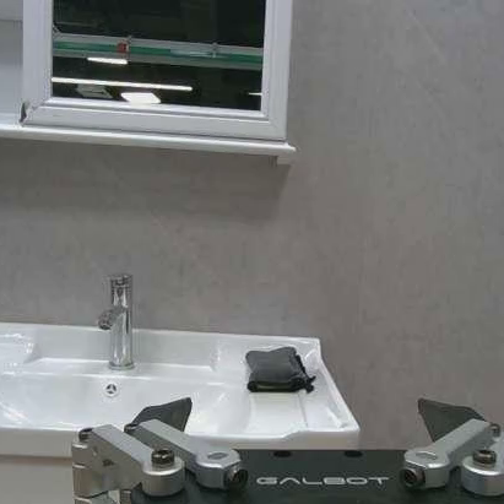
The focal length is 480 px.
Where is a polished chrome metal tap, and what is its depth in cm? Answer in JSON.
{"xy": [114, 319], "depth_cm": 86.0}
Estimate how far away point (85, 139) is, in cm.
86.1
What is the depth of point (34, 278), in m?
0.993
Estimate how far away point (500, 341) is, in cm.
104.4
